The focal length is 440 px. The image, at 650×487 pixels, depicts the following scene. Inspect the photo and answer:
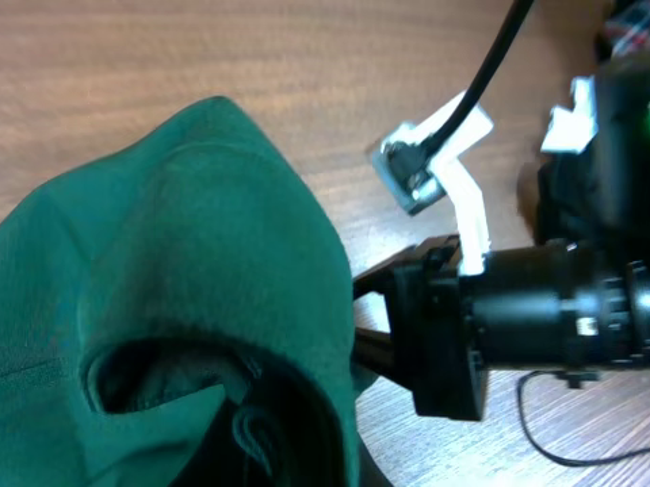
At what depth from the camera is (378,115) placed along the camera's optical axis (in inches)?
13.83

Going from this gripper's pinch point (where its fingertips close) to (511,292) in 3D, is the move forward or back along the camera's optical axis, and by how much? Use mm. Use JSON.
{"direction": "forward", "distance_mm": 89}

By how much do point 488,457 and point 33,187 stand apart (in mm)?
331

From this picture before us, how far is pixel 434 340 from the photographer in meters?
0.187

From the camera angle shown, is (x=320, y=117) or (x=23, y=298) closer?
(x=23, y=298)

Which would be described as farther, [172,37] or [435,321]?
[172,37]

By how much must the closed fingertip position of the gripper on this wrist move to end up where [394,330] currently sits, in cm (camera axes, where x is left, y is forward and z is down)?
(-4.0, 10.6, 0.5)

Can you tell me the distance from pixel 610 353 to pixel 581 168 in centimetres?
27.1

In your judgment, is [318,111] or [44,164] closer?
[44,164]

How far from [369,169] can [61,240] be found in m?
0.211

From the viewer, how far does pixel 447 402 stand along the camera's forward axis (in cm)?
18.5

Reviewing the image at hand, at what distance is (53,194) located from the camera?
0.700 ft

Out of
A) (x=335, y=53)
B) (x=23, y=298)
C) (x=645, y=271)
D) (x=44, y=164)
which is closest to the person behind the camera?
(x=645, y=271)

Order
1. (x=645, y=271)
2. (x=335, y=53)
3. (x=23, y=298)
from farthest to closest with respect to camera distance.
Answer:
1. (x=335, y=53)
2. (x=23, y=298)
3. (x=645, y=271)

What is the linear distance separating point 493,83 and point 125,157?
0.351 metres

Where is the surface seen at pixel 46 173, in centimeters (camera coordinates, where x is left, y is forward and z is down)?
(15.2, 22.6, -3.8)

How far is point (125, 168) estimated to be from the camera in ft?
0.765

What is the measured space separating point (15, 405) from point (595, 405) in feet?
1.327

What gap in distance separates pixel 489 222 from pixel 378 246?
0.381ft

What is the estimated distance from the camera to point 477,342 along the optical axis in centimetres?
18.5

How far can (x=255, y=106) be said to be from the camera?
301mm

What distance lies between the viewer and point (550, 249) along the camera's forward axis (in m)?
0.193

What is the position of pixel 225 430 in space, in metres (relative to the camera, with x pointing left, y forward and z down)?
(0.016, 0.068, 0.030)

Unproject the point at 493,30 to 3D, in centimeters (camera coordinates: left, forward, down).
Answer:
(-17.0, 45.9, -21.7)

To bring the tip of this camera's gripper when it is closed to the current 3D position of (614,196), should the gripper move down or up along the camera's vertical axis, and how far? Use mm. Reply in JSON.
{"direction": "up", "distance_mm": 50}

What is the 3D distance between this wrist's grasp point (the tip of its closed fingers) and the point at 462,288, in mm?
114

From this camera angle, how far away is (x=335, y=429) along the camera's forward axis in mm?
70
